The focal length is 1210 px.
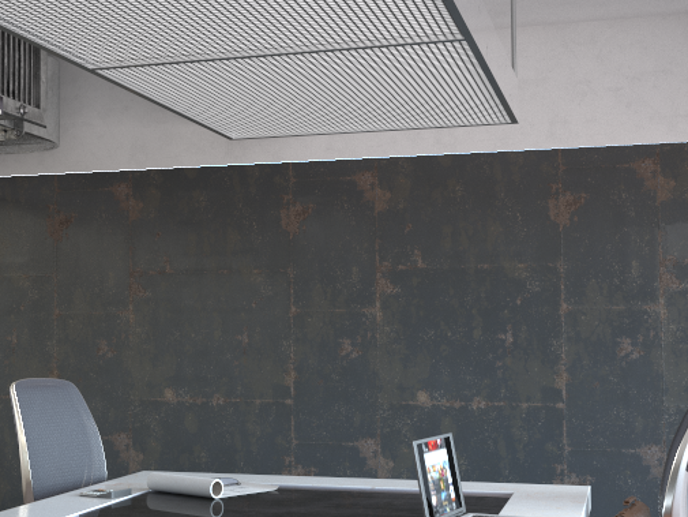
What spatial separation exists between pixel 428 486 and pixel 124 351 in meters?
5.20

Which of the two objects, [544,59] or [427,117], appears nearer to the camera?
[427,117]

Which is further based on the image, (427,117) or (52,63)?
(52,63)

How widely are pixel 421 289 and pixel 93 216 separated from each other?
96.8 inches

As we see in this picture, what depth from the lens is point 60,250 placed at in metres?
8.73

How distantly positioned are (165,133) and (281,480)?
4.20 m

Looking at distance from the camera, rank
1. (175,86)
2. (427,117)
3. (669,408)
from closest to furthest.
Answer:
(175,86) → (427,117) → (669,408)

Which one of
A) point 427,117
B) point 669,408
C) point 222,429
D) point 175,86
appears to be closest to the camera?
point 175,86

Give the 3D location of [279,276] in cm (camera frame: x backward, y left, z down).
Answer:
(-835, 44, 12)

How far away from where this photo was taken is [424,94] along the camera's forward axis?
16.2ft

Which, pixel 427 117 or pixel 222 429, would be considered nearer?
pixel 427 117

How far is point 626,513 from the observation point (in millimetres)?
4291

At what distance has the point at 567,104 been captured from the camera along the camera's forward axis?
7.98 metres

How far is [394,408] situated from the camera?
26.6 feet

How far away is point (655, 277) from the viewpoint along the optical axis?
307 inches

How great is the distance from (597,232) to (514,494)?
3.61 metres

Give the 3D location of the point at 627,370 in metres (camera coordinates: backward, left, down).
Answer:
(-7.81, -1.77, 0.71)

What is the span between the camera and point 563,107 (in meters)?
7.99

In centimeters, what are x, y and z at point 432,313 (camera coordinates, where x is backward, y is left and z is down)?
(-810, -58, 36)

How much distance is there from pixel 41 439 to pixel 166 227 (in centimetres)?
375

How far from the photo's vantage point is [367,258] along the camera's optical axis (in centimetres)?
822

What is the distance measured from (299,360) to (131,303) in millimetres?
1309

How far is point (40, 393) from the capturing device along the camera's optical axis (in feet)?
16.5
